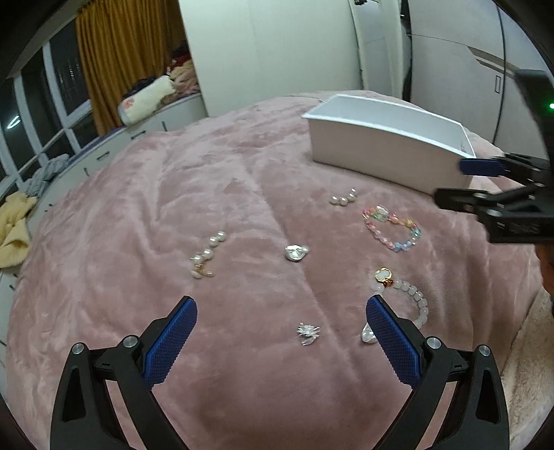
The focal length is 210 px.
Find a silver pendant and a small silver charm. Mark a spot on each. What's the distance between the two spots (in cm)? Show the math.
Silver pendant: pixel (295, 252), depth ≈ 24.0 cm
Small silver charm: pixel (307, 333), depth ≈ 17.5 cm
Offset across the image ≈ 6.8 cm
Depth offset = 24.0 − 17.5 = 6.5 cm
Distance = √(offset across the image² + depth offset²) = √(6.8² + 6.5²) = 9.4 cm
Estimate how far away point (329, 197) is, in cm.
29.9
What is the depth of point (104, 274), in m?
0.208
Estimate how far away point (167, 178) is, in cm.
38.4
